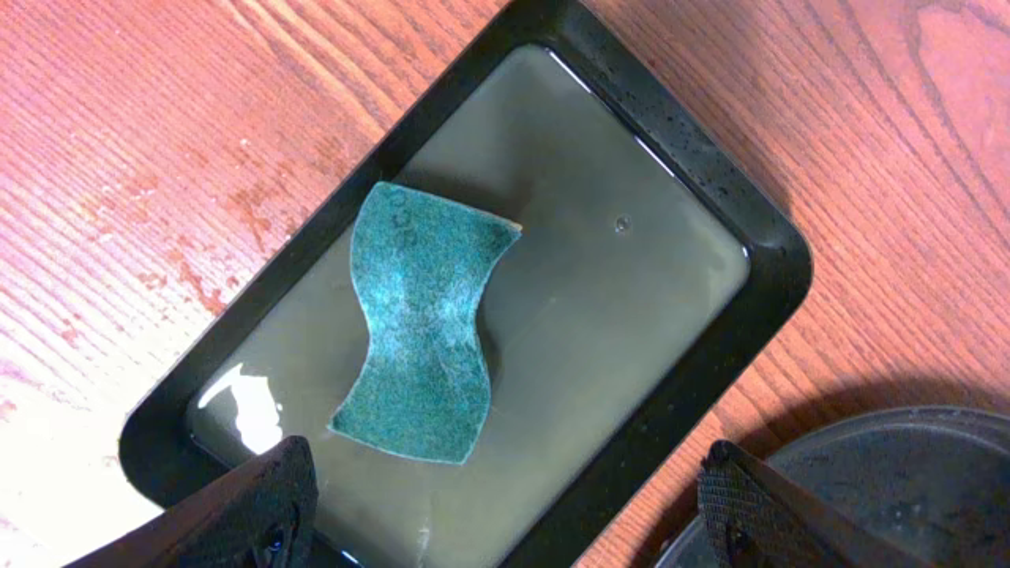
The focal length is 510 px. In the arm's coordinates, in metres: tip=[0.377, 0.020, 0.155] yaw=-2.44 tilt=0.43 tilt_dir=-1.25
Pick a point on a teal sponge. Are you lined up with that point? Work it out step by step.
Teal sponge: pixel (422, 322)
Spot straight below the gripper: (454, 342)
Offset right in the picture: about -0.014 m
Offset up in the picture: about 0.009 m
Picture right, in the arm's axes = (cos(yaw), sin(yaw)) = (cos(-2.44), sin(-2.44)) = (-0.764, -0.645)
Picture up, in the arm's axes = (-sin(yaw), cos(yaw)) = (0.645, -0.764)
Move = offset right * picture right + offset up * picture up = -0.014 * (-0.764, -0.645) + 0.009 * (0.645, -0.764) = (0.017, 0.002) m
Goal = tip + move = (0.377, 0.020) + (0.017, 0.002) = (0.394, 0.022) m
Distance to move = sqrt(0.017^2 + 0.002^2) = 0.017 m
Lined up (within 0.02 m)? 0.017 < 0.02, so yes
